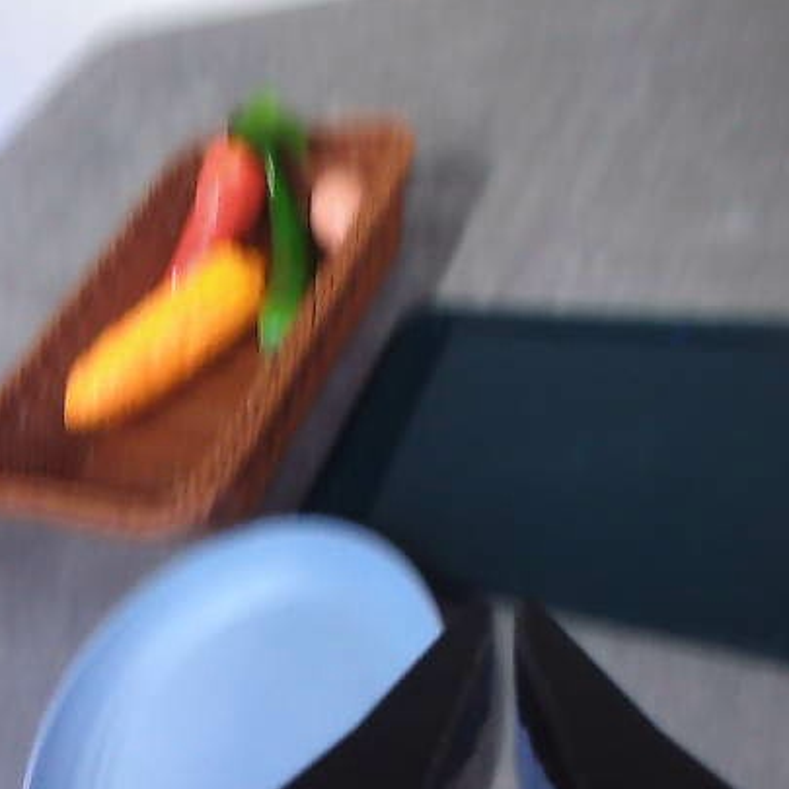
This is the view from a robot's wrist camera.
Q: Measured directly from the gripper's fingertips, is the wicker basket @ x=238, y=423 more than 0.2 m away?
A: Yep
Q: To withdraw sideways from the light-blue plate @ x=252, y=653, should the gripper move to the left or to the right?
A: Right
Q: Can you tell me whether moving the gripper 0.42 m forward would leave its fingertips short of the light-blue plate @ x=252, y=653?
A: Nope
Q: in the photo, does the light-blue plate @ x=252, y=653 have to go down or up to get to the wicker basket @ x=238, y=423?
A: Up
